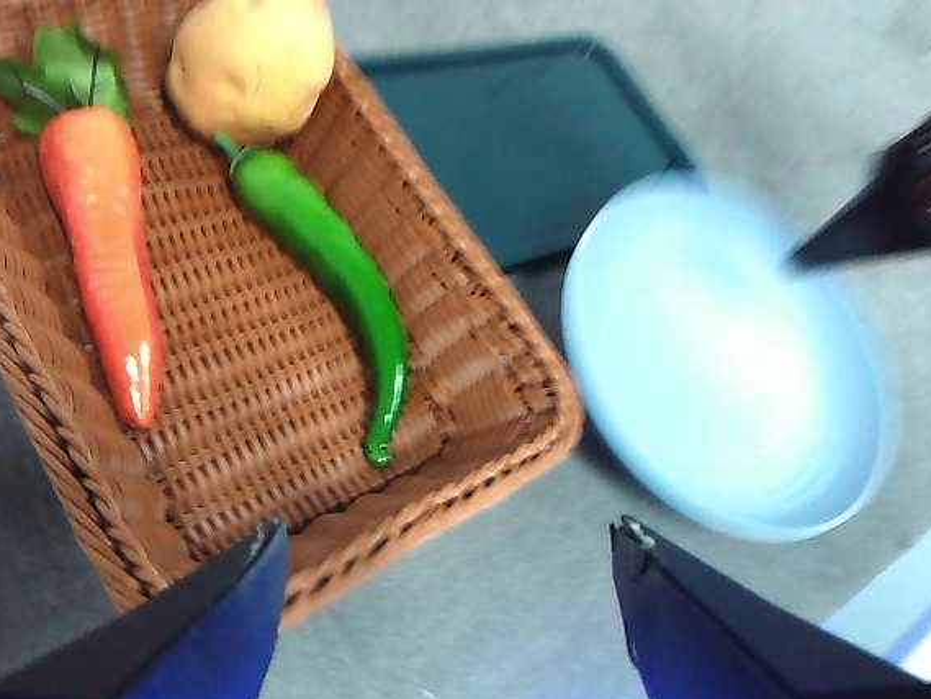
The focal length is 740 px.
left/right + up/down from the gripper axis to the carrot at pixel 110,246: left 137 millimeters / up 22 millimeters
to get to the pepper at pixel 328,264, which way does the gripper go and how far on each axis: left 57 millimeters / up 8 millimeters / forward 224 millimeters
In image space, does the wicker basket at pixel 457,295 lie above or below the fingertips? above
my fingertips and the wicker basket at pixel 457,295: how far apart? 219 millimeters
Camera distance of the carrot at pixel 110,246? 300 millimeters
